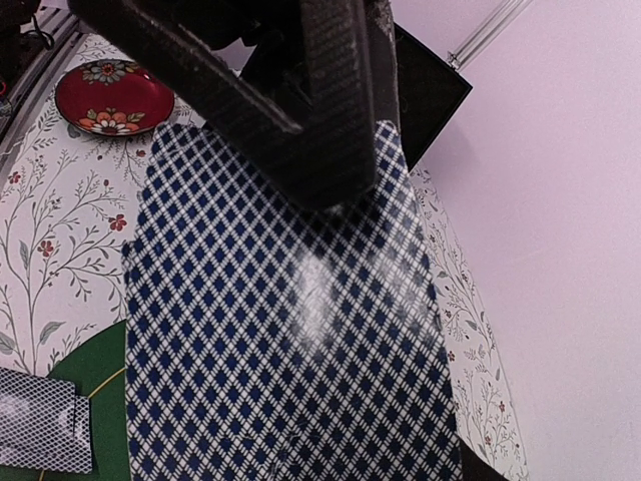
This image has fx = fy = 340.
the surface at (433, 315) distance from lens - 6.2 cm
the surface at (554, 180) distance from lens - 47.0 cm
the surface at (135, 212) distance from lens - 30.8 cm
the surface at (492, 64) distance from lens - 58.2 cm
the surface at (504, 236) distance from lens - 54.3 cm
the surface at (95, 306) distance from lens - 24.2 cm
